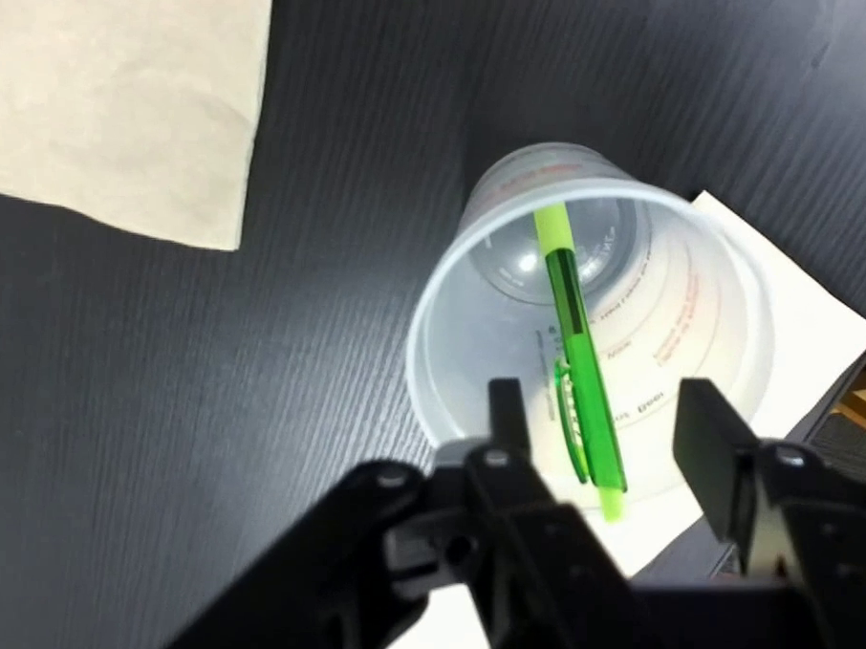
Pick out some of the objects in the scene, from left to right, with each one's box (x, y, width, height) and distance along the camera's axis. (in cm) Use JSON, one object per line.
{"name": "clear plastic cup", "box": [406, 143, 367, 365], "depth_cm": 23.9}
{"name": "green pen", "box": [533, 203, 94, 319], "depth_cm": 20.2}

